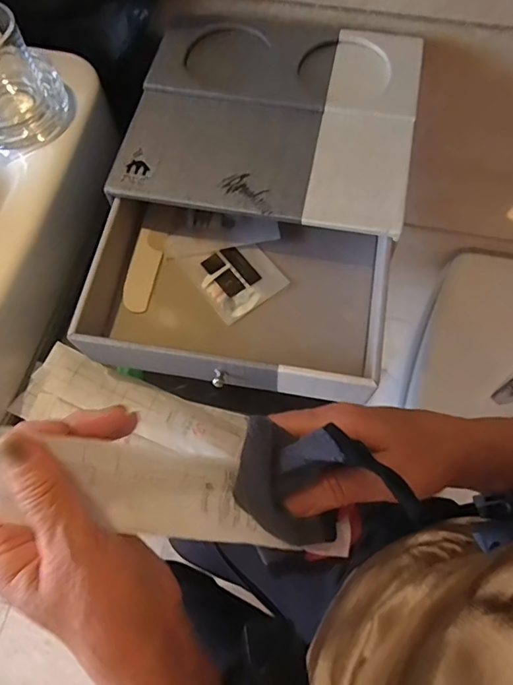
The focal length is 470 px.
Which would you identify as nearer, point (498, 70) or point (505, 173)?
point (498, 70)

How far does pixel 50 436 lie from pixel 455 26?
494mm

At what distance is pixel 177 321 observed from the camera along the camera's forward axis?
41.3cm

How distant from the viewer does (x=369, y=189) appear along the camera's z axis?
384 millimetres

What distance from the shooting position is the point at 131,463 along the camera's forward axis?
0.25 meters

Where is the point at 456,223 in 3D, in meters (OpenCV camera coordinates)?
(0.299, -0.178, 0.703)

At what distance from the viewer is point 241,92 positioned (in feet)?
1.40

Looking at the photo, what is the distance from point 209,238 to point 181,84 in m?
0.14

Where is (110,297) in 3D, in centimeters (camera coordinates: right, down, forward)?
(-12.4, -3.8, 40.0)

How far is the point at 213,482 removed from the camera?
0.861ft

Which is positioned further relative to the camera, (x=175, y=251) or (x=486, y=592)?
(x=175, y=251)

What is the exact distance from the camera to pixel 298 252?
0.44 meters

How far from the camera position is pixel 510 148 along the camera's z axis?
22.08 inches

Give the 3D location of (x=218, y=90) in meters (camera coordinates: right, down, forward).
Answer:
(-0.034, -0.228, 0.428)

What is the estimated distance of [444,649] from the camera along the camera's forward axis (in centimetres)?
23.4

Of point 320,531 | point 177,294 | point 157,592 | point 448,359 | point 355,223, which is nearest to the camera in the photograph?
point 157,592

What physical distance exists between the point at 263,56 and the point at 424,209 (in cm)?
35.0

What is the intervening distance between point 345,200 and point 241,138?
0.358ft

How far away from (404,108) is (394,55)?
61 mm

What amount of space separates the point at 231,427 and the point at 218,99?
29.8cm

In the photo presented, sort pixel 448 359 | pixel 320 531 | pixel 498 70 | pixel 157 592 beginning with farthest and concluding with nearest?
pixel 448 359, pixel 498 70, pixel 320 531, pixel 157 592

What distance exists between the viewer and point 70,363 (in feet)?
1.40
